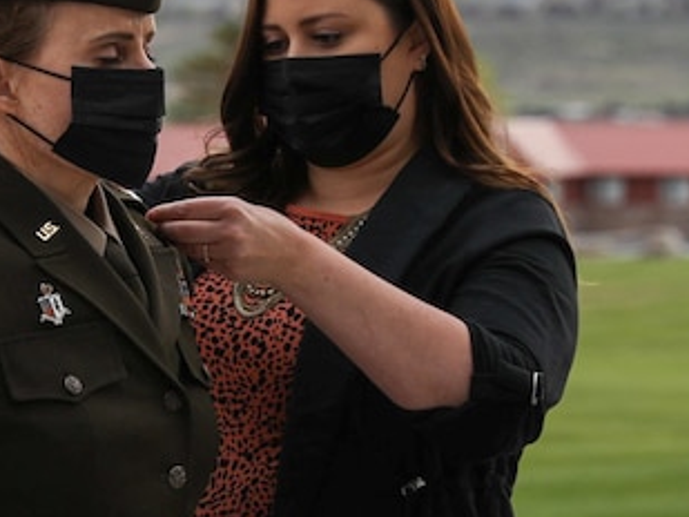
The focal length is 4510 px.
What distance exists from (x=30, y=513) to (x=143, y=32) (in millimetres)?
568

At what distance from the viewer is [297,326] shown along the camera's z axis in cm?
525

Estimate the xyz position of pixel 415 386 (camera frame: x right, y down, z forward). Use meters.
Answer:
(0.08, 0.14, 4.91)

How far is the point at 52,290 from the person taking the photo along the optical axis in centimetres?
454

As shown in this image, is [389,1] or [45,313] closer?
[45,313]

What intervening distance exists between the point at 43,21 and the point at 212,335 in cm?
78

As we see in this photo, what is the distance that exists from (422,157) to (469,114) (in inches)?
3.0

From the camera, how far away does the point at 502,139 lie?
556 cm

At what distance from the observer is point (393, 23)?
17.6ft

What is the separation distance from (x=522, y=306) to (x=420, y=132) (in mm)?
415

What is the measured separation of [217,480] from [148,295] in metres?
0.64

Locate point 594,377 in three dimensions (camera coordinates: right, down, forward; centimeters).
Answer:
(268, 128, 4848)

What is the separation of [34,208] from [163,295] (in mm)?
208

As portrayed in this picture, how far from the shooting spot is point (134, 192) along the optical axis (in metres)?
5.62

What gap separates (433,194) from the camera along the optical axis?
5.34m

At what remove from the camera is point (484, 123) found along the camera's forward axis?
5478 mm

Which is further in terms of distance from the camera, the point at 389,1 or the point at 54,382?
the point at 389,1

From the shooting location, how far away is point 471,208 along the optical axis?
5.31 meters

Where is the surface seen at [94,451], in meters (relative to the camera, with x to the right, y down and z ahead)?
(-0.25, 0.19, 4.46)

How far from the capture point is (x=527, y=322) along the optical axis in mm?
5130
